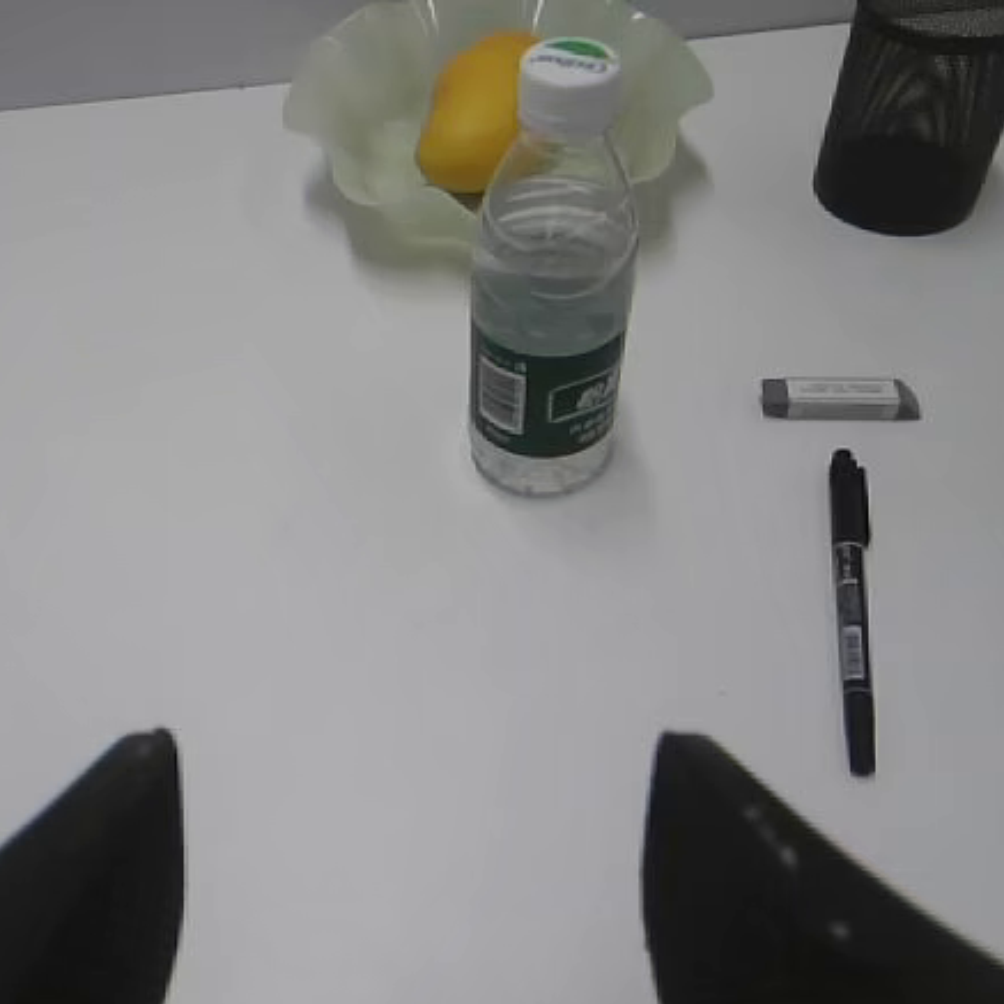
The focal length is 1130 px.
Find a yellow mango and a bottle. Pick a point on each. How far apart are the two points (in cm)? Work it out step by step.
Yellow mango: at (467, 136), depth ~ 55.4 cm
Bottle: at (559, 228), depth ~ 36.7 cm
Difference in the image plane ~ 9.3 cm
Depth difference = 55.4 - 36.7 = 18.7 cm
Total distance = sqrt(difference in the image plane**2 + depth difference**2) = sqrt(9.3**2 + 18.7**2) = 20.9 cm
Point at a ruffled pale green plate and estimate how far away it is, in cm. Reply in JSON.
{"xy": [366, 79], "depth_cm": 61.6}
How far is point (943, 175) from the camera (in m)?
0.526
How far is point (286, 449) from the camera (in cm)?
48.2
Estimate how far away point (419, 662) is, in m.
0.407
